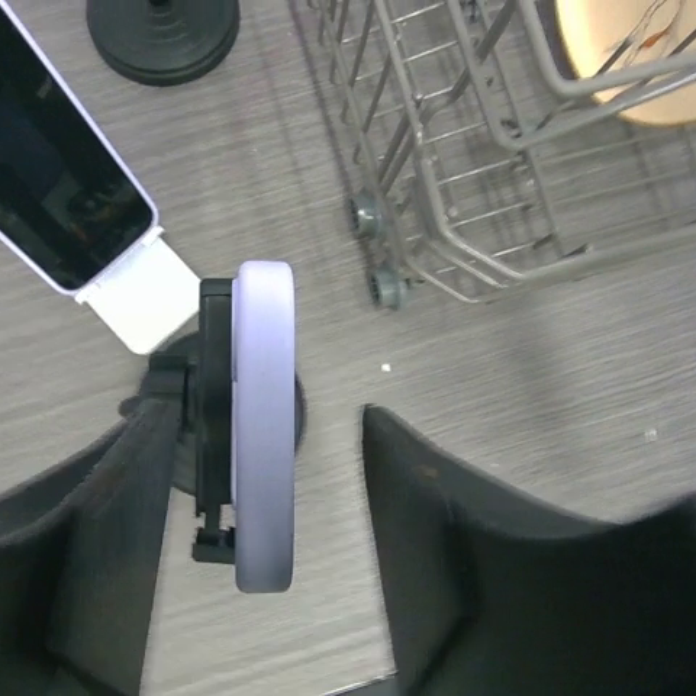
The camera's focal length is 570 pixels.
Suppose the picture is rotated 270 degrees counterclockwise. Is the dish rack seen at (505, 180) then in the top or bottom half?
A. top
B. bottom
=> B
Should a person facing the camera turn left to look at the dish rack seen at (505, 180)?
A. yes
B. no
=> A
